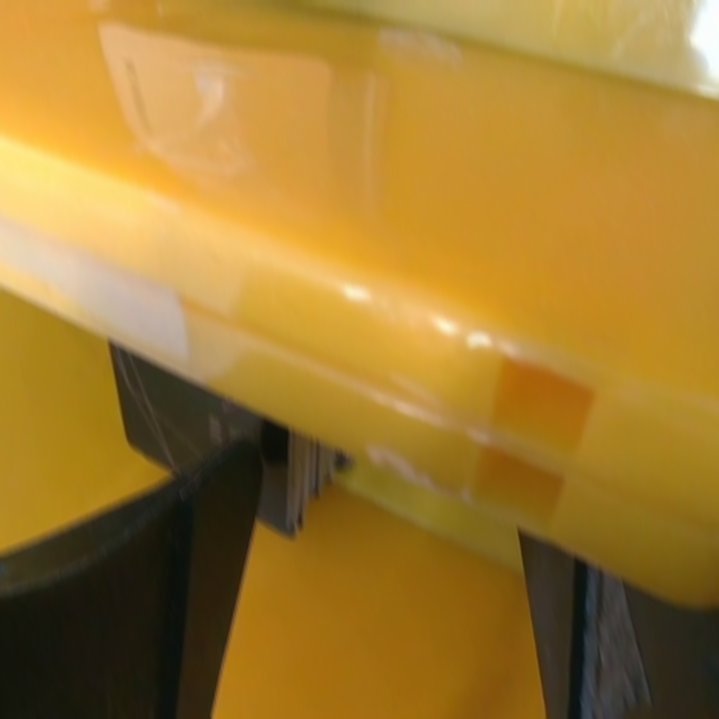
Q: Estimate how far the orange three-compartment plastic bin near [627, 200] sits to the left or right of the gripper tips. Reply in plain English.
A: Something like 31mm to the right.
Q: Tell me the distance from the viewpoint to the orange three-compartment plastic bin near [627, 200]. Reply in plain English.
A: The orange three-compartment plastic bin near [627, 200] sits about 73mm away.
